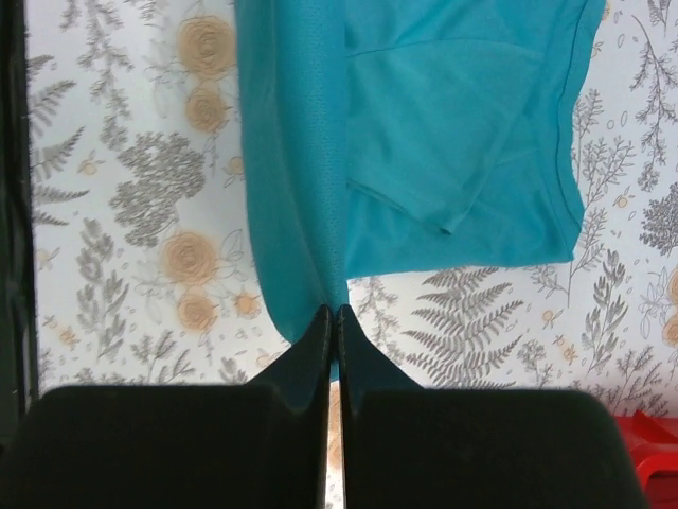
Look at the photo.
closer one (the surface at [110, 56], the surface at [604, 442]) = the surface at [604, 442]
the surface at [503, 255] distance from lens = 32.2 centimetres
farther from camera (the surface at [436, 484] vs the surface at [393, 147]) = the surface at [393, 147]
the surface at [632, 34] depth value = 30.2 centimetres
